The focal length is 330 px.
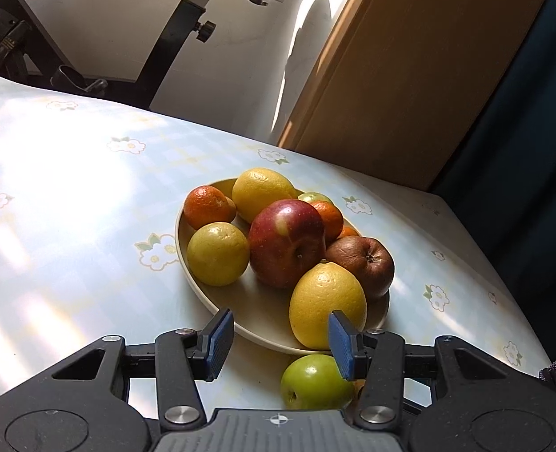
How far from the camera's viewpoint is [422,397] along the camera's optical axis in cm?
24.0

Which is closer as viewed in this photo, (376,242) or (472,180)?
(376,242)

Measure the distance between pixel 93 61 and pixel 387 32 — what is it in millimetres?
911

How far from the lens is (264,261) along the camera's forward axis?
240 millimetres

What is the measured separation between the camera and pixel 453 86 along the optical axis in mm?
491

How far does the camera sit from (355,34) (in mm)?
422

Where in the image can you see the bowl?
(241, 315)

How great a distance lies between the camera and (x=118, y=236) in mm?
250

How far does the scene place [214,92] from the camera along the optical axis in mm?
1032

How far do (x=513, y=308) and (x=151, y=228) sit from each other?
1.736ft

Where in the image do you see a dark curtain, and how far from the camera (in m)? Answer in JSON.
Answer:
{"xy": [553, 137], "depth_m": 0.446}

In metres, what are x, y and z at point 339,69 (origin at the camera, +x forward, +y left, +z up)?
(0.460, -0.092, 0.238)

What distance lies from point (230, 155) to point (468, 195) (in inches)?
19.74

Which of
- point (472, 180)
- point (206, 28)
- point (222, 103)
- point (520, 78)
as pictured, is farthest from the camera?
point (222, 103)

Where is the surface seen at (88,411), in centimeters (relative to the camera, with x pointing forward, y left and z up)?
(5.5, 4.1, -4.0)

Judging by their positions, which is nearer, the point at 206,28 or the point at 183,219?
the point at 183,219

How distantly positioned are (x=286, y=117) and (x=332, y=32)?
0.197m

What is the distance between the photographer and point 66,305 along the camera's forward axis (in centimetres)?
18.7

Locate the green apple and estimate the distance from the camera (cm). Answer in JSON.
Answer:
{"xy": [314, 381], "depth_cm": 17.9}

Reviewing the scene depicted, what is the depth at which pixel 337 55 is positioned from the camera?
0.447 metres
